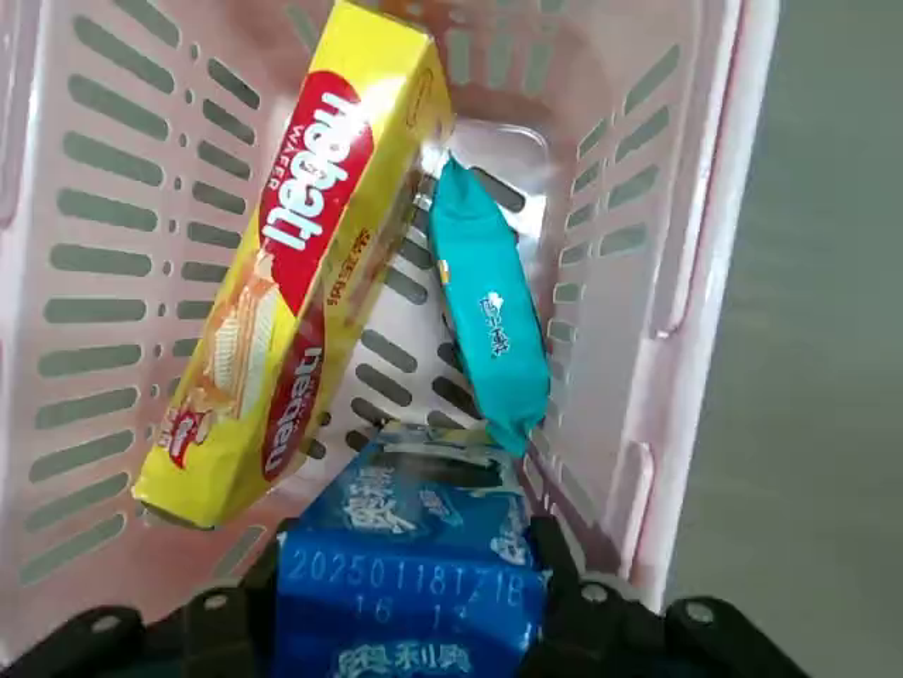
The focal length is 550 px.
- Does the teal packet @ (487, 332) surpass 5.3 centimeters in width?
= no
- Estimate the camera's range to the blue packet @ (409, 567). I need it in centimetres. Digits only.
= 11.5
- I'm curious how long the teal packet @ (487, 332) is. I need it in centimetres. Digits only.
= 13.1
